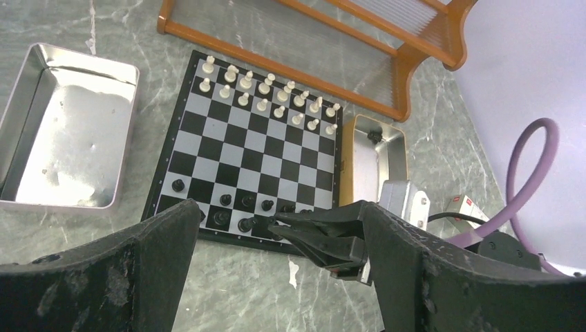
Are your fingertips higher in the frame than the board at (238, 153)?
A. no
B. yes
A

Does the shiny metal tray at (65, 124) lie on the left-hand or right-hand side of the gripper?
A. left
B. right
A

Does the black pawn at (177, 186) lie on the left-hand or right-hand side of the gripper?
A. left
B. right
A

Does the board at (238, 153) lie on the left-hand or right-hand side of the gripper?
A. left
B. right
A

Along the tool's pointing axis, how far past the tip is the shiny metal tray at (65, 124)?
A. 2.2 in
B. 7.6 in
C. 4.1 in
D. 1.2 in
B

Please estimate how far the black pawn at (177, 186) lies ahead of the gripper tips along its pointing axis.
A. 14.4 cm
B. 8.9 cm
A

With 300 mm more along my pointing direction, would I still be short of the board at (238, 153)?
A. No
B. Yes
A

